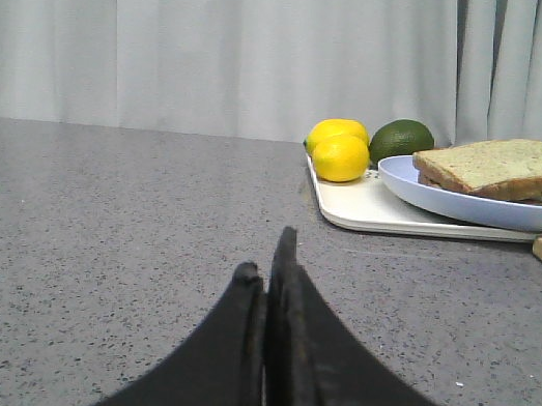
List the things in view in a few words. Yellow items, dark green item, bread, blue dish, white board, gripper
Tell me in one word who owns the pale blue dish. Unknown
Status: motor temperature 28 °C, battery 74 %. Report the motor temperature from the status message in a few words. 28 °C
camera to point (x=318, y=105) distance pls 77.1 centimeters.
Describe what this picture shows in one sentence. A speckled grey surface holds a white board with yellow and dark green fruit-like items and a pale blue dish of bread, with a dark gripper in the foreground.
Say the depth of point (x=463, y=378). 27.6 centimeters.
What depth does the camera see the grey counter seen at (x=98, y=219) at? 44.0 centimeters.
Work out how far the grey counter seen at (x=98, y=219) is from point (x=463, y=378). 31.0 centimeters.
